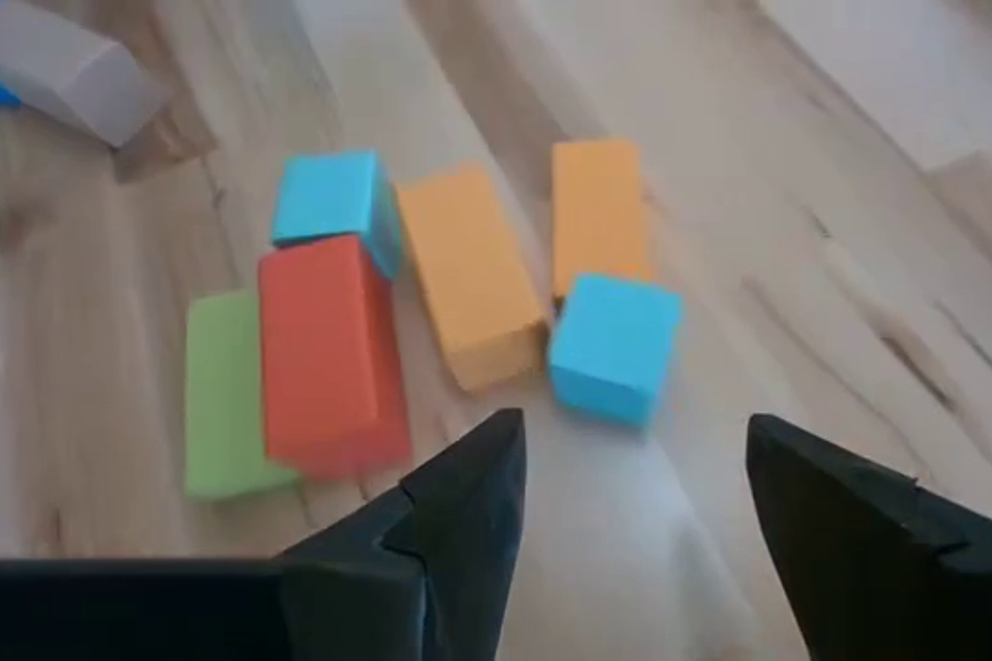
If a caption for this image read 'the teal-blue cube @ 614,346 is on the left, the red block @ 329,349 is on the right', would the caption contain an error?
Yes.
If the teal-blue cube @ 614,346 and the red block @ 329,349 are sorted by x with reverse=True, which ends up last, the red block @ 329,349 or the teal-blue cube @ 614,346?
The red block.
